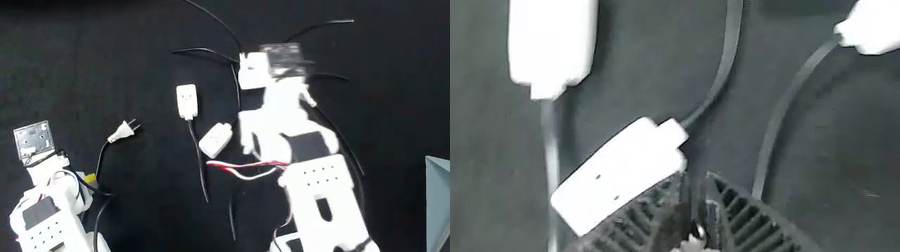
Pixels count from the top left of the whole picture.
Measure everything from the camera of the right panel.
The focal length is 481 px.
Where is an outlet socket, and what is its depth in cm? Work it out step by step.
Pixel: (619, 176)
Opposite edges: (557, 211), (683, 129)
Span in the image = sqrt((683 - 557)**2 + (211 - 129)**2) = 150 px
Physical span ~ 6.2 cm
Distance = focal length * physical span / span in the image = 481 * 6.2 / 150 = 19.9 cm
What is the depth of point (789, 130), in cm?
21.2
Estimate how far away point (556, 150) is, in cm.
22.3
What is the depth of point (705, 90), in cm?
21.8
